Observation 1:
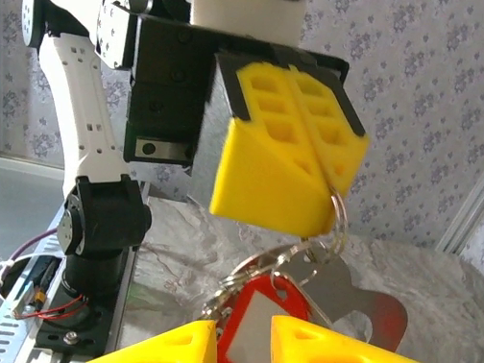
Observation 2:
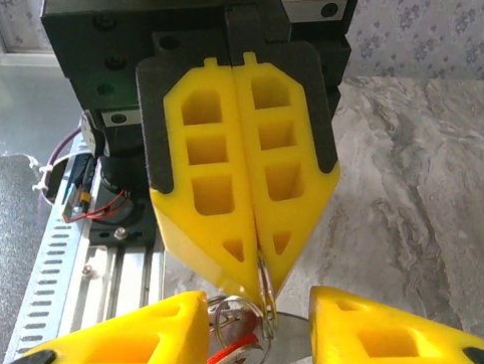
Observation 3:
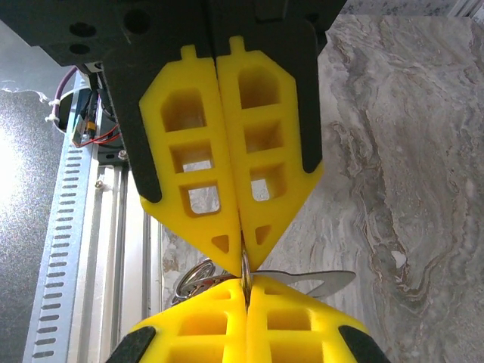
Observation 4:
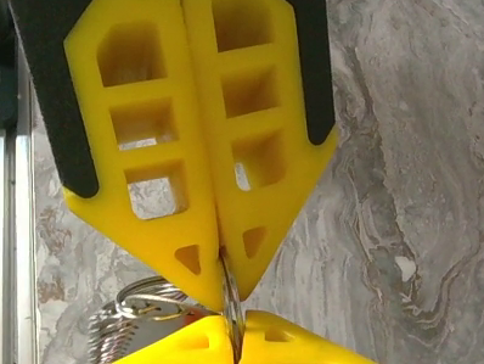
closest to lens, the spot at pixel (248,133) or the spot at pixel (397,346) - The spot at pixel (248,133).
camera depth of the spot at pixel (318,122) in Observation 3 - 79 mm.
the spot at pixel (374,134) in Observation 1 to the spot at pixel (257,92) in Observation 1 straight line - 695 mm.
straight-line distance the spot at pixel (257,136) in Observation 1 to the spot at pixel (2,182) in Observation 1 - 636 mm.
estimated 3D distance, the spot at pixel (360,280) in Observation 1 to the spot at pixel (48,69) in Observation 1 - 570 mm.
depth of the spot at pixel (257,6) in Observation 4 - 81 mm.
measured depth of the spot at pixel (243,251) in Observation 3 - 86 mm.
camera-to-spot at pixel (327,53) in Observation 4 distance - 86 mm.
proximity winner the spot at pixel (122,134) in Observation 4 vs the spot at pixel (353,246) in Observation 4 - The spot at pixel (122,134) in Observation 4.
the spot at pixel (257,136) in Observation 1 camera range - 109 mm.
